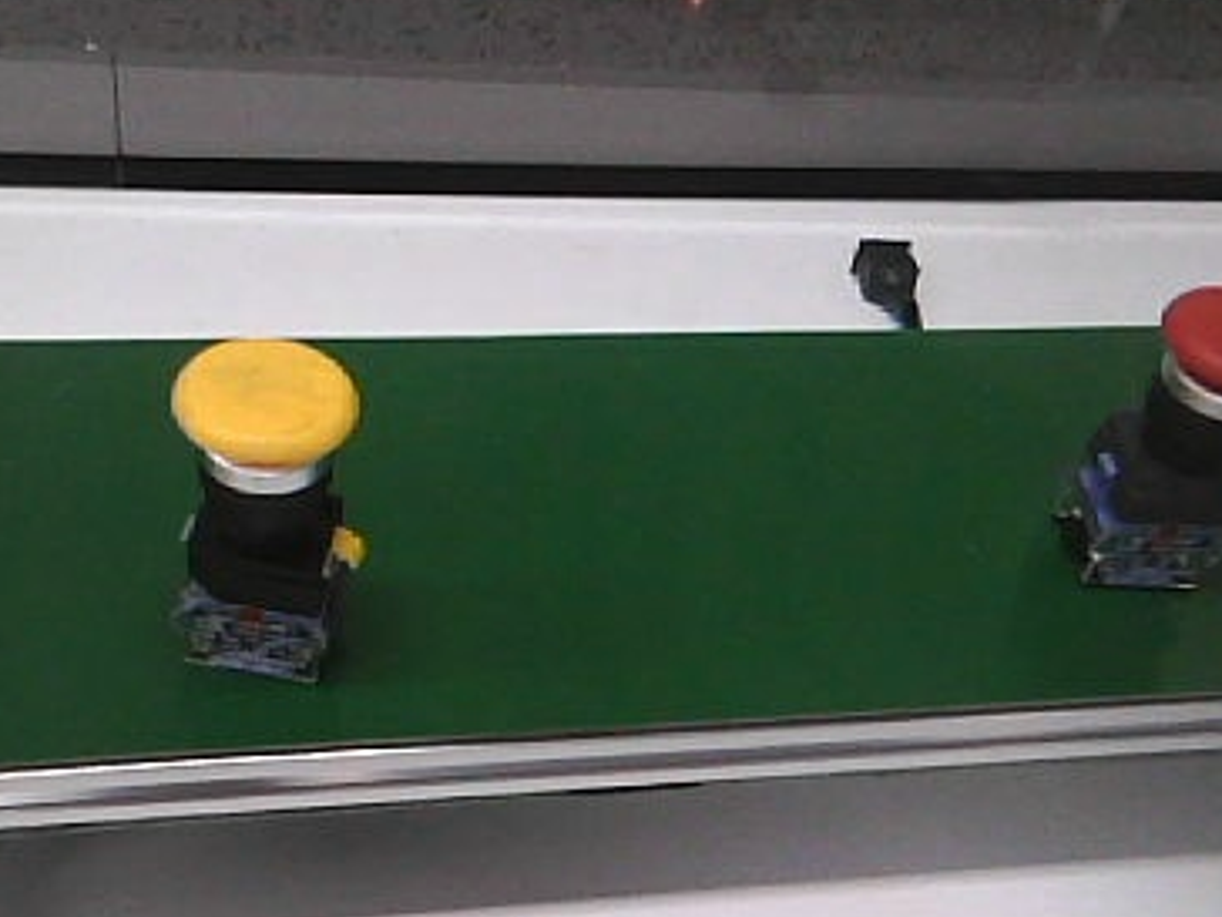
Input: Determine whether the yellow button is wider than 80mm. (Y/N)
Output: N.
